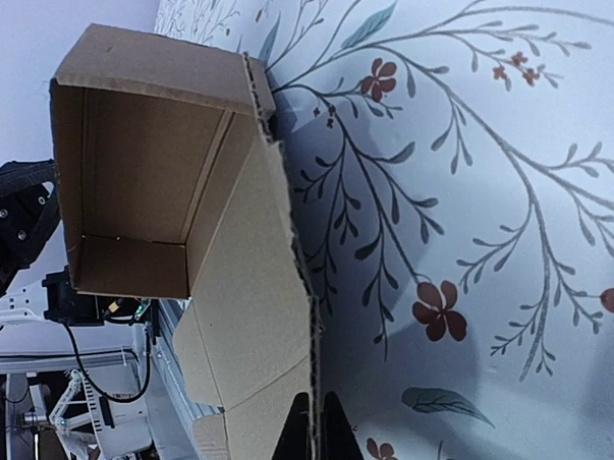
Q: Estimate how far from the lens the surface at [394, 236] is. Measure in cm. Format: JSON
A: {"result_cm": 10.2}
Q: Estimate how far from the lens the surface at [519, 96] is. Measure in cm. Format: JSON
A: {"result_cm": 6.7}
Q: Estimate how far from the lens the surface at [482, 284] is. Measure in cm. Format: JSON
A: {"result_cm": 7.8}
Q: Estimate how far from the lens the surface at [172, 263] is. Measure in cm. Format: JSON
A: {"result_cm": 24.7}
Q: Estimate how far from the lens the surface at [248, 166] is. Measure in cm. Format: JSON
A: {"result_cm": 15.4}
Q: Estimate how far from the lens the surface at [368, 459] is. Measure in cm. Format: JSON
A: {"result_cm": 6.2}
